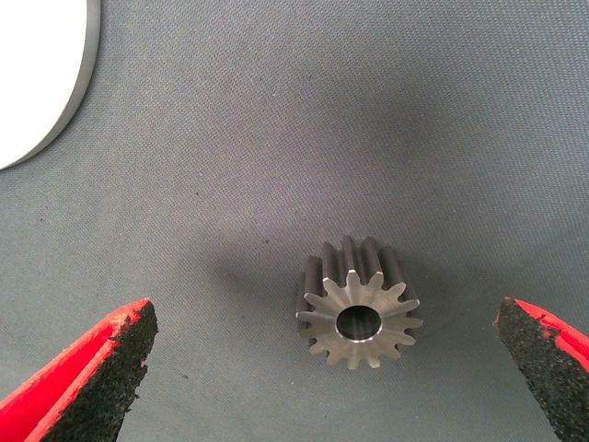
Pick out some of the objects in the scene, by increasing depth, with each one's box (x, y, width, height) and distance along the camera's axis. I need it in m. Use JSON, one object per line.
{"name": "white round disc", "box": [0, 0, 100, 169], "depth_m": 0.104}
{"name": "metal gear", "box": [296, 237, 126, 132], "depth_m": 0.130}

